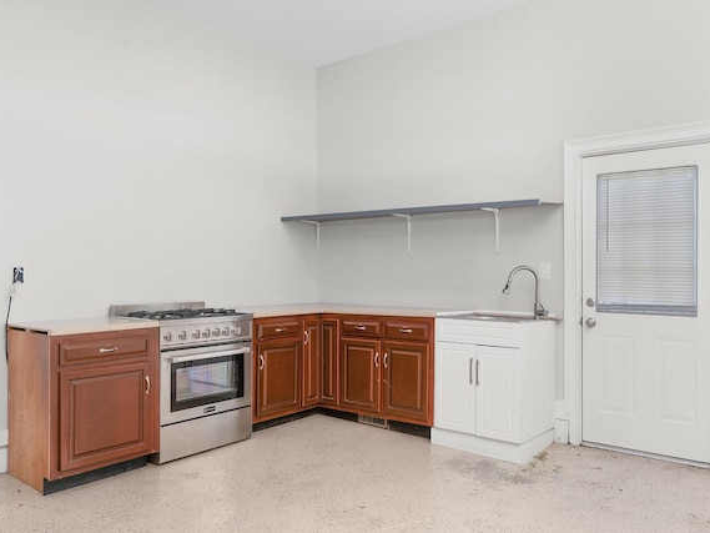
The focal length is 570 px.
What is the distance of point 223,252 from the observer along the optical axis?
478 centimetres

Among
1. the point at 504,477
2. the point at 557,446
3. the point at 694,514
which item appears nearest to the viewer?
the point at 694,514

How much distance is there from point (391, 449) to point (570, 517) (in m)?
1.36

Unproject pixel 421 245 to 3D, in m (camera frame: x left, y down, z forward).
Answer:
(-0.57, -0.18, 4.90)

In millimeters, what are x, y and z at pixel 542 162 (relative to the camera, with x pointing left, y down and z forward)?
(-1385, -767, 4239)

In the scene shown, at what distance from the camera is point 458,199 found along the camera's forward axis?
185 inches

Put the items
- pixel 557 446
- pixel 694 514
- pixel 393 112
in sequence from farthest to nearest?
pixel 393 112 → pixel 557 446 → pixel 694 514

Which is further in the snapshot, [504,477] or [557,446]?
[557,446]

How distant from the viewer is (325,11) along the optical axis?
442 cm

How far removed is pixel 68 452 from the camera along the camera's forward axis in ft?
10.2

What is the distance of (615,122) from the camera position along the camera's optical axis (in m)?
3.90

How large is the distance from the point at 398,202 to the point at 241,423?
7.57 ft

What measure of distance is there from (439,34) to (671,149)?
6.82 ft

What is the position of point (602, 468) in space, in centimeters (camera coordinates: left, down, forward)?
(-154, 126, 358)

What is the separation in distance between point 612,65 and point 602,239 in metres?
1.18

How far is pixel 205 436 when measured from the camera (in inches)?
151

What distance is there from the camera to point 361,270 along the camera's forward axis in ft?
17.5

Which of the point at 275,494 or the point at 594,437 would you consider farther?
the point at 594,437

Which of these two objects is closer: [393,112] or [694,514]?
[694,514]

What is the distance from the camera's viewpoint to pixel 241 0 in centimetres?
424

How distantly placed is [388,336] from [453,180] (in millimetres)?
1419

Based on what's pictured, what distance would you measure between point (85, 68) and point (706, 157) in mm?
4077

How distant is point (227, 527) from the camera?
272 cm
